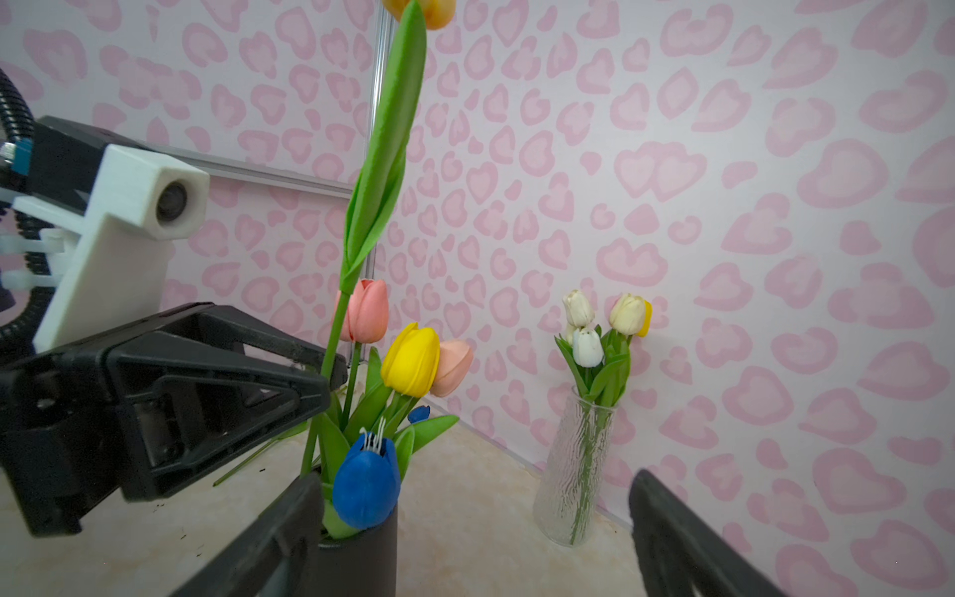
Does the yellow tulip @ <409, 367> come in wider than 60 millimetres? no
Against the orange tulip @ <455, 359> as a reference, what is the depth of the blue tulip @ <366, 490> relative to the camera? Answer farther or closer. closer
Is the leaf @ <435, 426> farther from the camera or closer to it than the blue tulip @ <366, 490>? farther
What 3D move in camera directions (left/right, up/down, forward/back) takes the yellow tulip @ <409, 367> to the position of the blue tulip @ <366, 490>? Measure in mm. left by 10 millimetres, then down by 44 millimetres, then back by 53 millimetres
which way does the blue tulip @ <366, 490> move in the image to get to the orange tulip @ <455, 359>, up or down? up
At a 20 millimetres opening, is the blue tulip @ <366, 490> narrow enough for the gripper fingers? no
